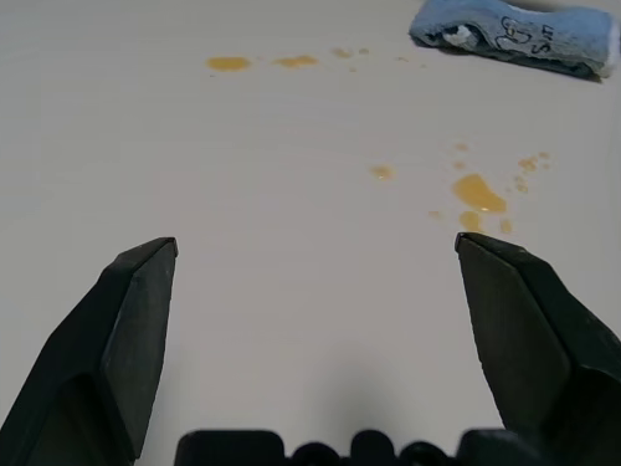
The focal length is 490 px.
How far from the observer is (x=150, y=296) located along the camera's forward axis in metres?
0.105

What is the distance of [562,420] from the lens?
0.082 metres

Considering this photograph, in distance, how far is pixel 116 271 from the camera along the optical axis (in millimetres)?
98

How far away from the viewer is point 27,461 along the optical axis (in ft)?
0.209

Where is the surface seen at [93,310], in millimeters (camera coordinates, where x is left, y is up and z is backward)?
(40, -14, -88)

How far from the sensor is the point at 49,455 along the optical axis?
0.226ft

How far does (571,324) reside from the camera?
0.085m

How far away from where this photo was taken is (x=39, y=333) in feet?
0.569

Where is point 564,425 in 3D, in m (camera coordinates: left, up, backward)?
(-0.041, -0.032, -0.082)

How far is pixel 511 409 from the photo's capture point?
0.317 feet

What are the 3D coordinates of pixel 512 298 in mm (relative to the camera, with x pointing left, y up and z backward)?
(-39, -13, -98)

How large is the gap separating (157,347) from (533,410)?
76 mm

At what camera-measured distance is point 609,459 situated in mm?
75
